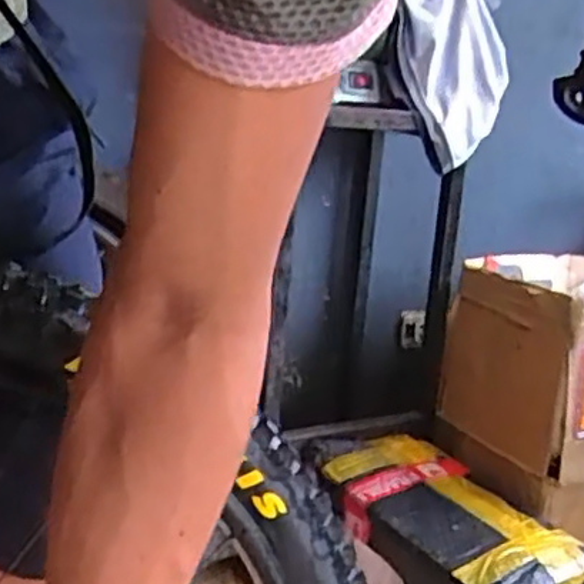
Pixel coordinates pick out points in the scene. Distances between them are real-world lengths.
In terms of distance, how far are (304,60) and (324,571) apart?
15.76 inches

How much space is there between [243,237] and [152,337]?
0.07m

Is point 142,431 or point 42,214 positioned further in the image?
point 42,214

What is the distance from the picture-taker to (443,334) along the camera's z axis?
126.8 centimetres

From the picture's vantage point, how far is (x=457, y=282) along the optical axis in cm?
126.5

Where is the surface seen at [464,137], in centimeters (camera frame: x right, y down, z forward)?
(23.5, -20.9, 117.5)

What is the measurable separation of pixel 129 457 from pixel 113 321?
59 mm

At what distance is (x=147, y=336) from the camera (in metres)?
0.37

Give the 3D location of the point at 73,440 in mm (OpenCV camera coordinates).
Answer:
(-97, 66, 390)

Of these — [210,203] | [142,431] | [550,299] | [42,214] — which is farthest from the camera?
[550,299]

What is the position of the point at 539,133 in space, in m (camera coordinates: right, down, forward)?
(0.438, -0.280, 1.526)

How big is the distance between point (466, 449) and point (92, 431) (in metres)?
0.94

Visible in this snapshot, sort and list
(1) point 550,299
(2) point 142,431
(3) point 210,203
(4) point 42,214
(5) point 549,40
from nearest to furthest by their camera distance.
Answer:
1. (3) point 210,203
2. (2) point 142,431
3. (4) point 42,214
4. (1) point 550,299
5. (5) point 549,40

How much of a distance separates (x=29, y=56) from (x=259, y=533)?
1.107ft

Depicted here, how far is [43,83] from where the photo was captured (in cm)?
54.0

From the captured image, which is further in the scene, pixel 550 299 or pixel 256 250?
pixel 550 299

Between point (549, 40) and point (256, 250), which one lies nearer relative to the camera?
point (256, 250)

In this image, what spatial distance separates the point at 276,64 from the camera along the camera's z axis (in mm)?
293

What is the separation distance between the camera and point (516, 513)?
108.3 cm

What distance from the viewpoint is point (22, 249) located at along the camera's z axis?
547 millimetres

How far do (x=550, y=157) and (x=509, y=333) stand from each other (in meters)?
0.49

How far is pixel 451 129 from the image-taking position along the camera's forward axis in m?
1.17

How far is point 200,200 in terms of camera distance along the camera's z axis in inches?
12.58
